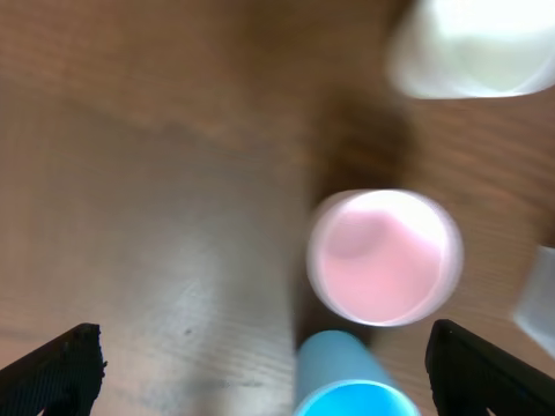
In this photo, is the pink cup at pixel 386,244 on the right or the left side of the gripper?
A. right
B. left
A. right

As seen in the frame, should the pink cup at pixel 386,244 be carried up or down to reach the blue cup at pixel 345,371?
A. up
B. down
B. down

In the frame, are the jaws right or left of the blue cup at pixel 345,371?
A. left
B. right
A. left

